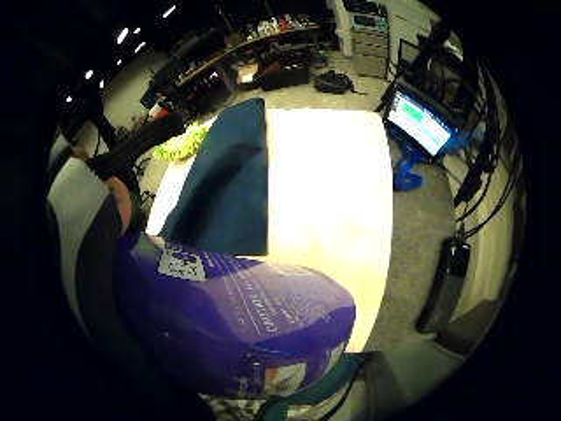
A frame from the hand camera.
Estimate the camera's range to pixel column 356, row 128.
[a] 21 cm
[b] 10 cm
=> a
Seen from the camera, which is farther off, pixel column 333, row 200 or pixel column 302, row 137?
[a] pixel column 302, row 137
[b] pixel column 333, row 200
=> a
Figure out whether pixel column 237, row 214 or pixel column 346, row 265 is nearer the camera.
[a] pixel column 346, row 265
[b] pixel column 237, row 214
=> a
